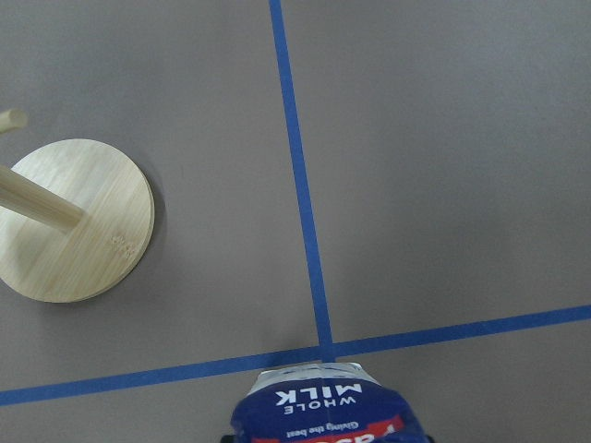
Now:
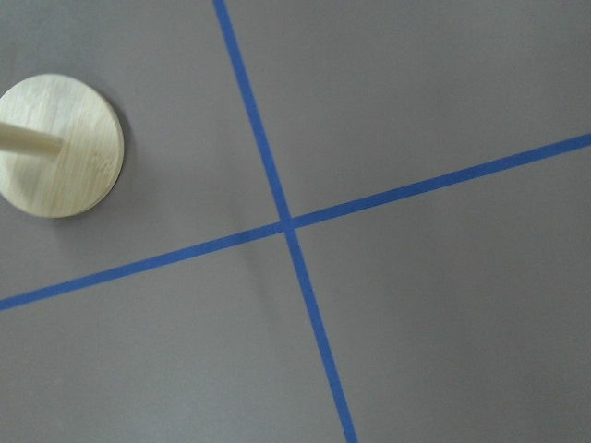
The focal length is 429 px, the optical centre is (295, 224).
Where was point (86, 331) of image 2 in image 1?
out of view
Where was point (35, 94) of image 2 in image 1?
[68, 158]
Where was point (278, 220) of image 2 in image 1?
[317, 344]
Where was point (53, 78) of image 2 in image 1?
[92, 145]
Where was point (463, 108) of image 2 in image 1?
[534, 249]
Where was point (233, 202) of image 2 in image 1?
[266, 314]
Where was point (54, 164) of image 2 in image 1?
[65, 238]
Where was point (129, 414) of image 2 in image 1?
out of view
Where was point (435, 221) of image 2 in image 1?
[501, 373]
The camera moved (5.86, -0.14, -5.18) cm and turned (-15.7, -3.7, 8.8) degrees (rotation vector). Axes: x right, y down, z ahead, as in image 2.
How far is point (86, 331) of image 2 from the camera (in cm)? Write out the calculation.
Same point in image 1: out of view, so can't triangulate
Depth ~ 39.8 cm
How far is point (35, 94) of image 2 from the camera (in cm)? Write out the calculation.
Same point in image 1: (68, 158)
Lens distortion: small
With the camera's turn undone = (68, 158) rotated by (15.7, 3.7, -8.8) degrees = (71, 70)
Parallax in x = 71 - 35 = 36 px
Pixels from centre = 71 - 295 = -224 px
Depth = (focal length * move right - pixels from centre * move ahead) / parallax = (429 * 5.86 - (-224) * (-5.18)) / 36 = (2513.94 - 1160.32) / 36 = 1353.62 / 36 = 37.6 cm
